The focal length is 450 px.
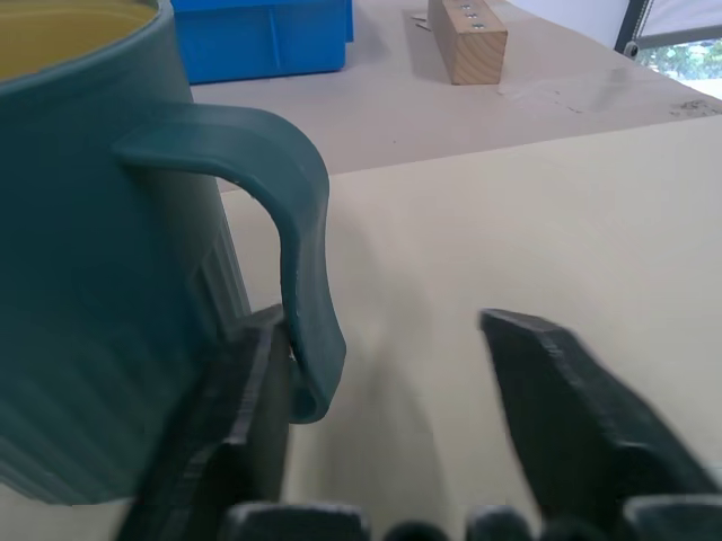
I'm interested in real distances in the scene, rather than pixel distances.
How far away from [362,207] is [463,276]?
5.5cm

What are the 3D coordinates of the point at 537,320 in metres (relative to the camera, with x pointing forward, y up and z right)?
(0.086, -0.010, 0.035)

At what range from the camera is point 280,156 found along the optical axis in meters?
0.07

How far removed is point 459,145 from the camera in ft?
0.81

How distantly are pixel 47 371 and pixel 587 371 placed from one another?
0.291 feet

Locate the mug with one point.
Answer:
(100, 282)

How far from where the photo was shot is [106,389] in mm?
82

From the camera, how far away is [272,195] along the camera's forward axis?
68mm

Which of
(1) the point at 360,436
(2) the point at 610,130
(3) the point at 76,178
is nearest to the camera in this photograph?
(3) the point at 76,178

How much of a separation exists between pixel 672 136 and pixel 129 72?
280 millimetres

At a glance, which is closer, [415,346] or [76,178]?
[76,178]

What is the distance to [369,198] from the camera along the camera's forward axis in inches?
7.73

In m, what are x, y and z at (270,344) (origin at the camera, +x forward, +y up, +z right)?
(0.079, -0.013, -0.015)

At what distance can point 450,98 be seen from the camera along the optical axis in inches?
11.44

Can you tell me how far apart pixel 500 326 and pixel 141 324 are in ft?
0.23

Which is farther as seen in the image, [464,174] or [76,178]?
[464,174]

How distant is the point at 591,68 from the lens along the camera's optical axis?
0.32m

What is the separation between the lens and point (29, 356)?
0.07 m
